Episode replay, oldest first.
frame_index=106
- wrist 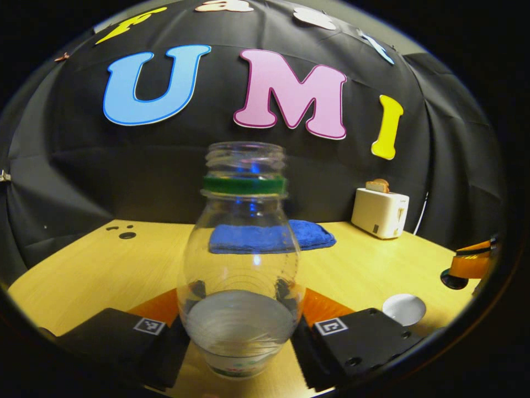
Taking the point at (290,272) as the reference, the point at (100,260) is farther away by sixteen centimetres.
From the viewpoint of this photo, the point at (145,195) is forty-four centimetres away.
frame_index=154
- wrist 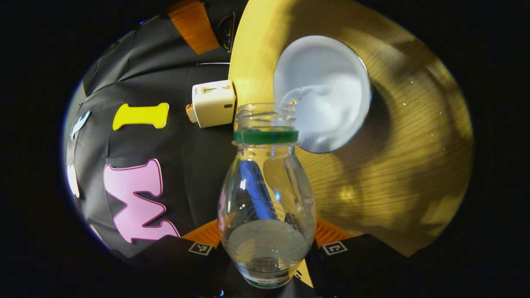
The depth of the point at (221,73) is seventy-two centimetres.
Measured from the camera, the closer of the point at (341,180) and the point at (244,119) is the point at (244,119).
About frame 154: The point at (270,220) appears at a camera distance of seven centimetres.
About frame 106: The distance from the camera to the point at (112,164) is thirty-six centimetres.
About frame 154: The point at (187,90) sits sixty-one centimetres from the camera.
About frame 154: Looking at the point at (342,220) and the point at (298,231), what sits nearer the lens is the point at (298,231).
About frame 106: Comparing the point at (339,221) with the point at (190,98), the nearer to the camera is the point at (190,98).
